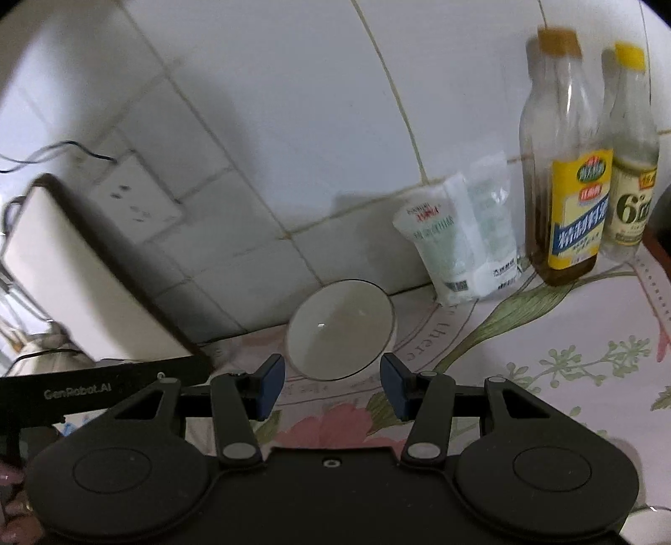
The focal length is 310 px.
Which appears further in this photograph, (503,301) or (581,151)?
(503,301)

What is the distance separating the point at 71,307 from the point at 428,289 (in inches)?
20.69

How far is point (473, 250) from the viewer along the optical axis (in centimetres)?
27.8

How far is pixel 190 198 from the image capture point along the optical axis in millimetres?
285

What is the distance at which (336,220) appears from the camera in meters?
0.31

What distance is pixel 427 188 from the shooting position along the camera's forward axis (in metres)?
0.28

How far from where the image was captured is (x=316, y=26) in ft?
0.55

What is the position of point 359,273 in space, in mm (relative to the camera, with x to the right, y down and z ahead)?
(33, -21, 367)

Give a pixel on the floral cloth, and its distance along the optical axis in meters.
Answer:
(545, 356), 0.251 meters

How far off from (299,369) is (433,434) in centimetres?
25.4

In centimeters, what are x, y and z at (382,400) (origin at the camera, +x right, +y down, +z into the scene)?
(5.3, 11.4, 30.6)

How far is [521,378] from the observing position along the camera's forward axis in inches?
9.92

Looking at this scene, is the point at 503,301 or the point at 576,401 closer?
the point at 576,401

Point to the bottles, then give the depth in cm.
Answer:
(562, 167), 18.6 cm

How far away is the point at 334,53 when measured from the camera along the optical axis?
18.6 centimetres

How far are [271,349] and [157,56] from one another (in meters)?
0.37

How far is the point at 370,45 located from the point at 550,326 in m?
0.31

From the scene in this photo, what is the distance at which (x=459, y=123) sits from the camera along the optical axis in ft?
0.74

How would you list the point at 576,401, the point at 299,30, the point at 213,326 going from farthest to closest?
the point at 213,326
the point at 576,401
the point at 299,30
